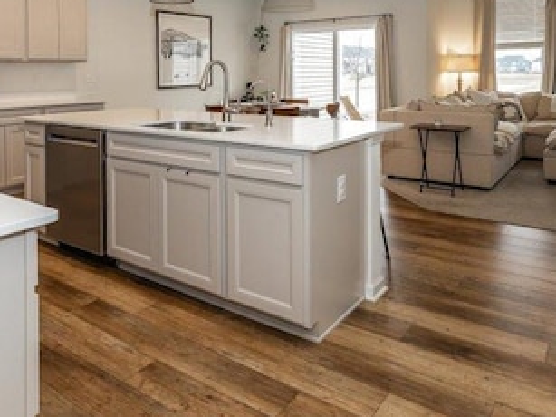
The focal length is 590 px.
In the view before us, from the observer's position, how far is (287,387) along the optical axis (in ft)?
7.68

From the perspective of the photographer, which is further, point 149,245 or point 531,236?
point 531,236

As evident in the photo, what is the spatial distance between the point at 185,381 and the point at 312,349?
0.61 metres

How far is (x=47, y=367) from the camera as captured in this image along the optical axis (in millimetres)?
2435

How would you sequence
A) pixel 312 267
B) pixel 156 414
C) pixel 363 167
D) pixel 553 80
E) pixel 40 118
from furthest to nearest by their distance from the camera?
pixel 553 80 > pixel 40 118 > pixel 363 167 > pixel 312 267 > pixel 156 414

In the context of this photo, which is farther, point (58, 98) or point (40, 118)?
point (58, 98)

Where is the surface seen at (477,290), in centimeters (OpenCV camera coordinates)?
(110, 46, 339)

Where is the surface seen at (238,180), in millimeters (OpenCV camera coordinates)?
(-196, -136, 2855)

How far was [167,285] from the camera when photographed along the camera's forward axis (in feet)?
11.0

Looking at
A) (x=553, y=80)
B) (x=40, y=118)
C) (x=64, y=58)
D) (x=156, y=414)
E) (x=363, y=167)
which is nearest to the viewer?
(x=156, y=414)

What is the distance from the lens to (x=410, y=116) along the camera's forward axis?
6.40 meters

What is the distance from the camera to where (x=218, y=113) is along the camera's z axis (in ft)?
14.6

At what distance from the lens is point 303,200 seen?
2.61 m

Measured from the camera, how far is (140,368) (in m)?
2.45

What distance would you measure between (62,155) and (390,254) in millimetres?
2266

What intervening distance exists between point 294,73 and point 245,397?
25.6ft

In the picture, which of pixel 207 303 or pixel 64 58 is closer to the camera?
pixel 207 303

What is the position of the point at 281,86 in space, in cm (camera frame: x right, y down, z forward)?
(5, -196, 950)

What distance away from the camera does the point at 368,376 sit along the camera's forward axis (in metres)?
2.44

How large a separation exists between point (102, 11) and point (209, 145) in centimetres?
465

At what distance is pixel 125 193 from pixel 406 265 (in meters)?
1.80

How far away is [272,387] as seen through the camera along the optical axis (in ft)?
7.68

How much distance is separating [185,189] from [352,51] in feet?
21.8
